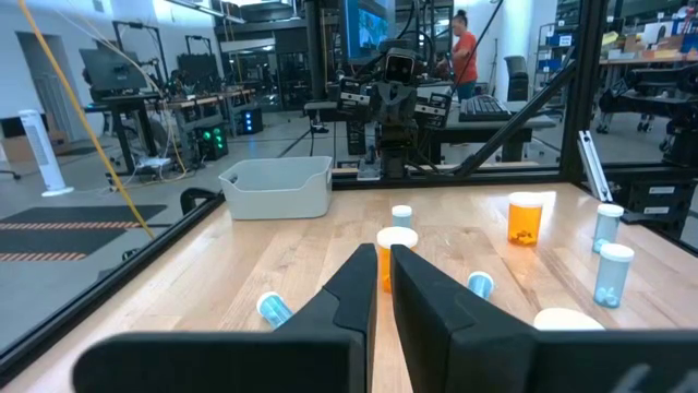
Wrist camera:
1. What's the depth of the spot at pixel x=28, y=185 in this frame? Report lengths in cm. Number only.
413.9
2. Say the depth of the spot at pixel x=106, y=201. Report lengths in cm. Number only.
345.4
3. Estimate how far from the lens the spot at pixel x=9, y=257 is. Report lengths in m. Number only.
2.436
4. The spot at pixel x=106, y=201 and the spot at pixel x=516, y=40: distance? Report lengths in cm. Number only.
478.2
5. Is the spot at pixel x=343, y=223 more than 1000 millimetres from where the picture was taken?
No
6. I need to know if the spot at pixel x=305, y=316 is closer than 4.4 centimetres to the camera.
No
